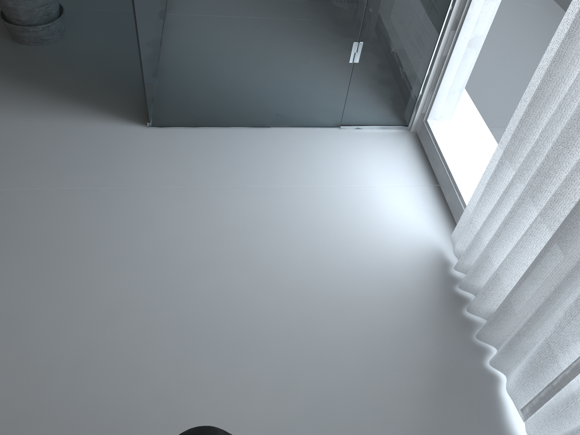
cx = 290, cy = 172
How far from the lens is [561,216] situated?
4.13ft

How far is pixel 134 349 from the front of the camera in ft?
4.80

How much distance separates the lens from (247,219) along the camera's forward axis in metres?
1.85

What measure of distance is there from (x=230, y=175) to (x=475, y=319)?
1.03 meters

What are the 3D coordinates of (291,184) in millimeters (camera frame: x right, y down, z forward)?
(6, 46, 1998)

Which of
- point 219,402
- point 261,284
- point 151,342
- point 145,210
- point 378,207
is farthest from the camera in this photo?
point 378,207

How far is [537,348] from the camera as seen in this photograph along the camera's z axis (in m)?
1.29

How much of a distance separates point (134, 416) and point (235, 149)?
3.59 feet

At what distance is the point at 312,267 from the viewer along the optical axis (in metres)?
1.73

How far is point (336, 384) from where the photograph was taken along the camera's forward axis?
1449mm

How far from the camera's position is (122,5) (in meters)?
2.87

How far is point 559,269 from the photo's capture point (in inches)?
49.8

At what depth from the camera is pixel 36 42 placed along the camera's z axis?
249 cm

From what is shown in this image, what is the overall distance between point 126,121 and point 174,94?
283 millimetres

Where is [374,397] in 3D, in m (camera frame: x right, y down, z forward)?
(0.24, 0.64, 1.43)

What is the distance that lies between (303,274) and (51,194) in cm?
97

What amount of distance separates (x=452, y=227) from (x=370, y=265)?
39cm

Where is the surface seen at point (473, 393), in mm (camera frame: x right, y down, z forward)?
(540, 649, 1470)

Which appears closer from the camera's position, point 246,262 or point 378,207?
point 246,262

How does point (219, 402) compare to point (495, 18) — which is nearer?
point (219, 402)

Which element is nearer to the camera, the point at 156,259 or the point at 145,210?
the point at 156,259

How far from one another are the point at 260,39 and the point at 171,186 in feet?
2.16

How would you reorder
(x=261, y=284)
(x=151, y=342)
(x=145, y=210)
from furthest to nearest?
(x=145, y=210) > (x=261, y=284) > (x=151, y=342)
